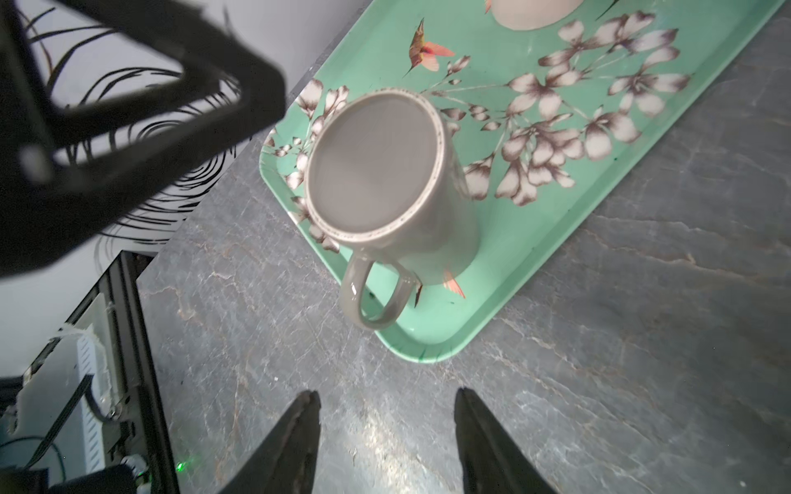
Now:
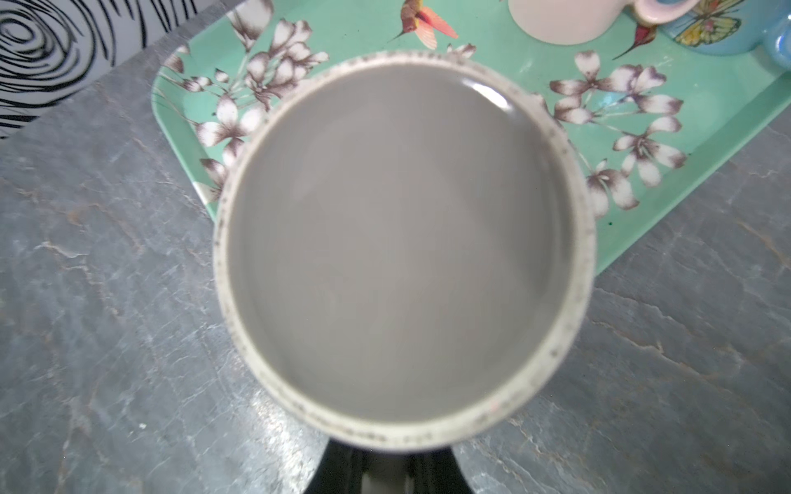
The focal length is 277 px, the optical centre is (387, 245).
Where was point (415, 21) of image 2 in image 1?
[421, 55]
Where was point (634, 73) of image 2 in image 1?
[620, 23]
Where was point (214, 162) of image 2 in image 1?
[299, 197]
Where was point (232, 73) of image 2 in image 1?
[302, 136]
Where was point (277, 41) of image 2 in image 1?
[328, 105]
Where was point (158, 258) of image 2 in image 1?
[274, 268]
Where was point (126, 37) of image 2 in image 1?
hidden
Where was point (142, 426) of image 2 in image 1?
[276, 379]
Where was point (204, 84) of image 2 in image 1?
[287, 149]
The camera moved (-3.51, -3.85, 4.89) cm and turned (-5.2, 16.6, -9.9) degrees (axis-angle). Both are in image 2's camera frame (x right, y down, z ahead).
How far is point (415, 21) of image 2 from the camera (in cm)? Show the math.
In image 1: (421, 55)
Lens distortion: small, but non-square pixels can throw off triangulation
Estimated depth ≈ 21.9 cm
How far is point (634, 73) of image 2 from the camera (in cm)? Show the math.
In image 1: (620, 23)
Lens distortion: small, but non-square pixels can throw off triangulation
Estimated depth ≈ 19.3 cm
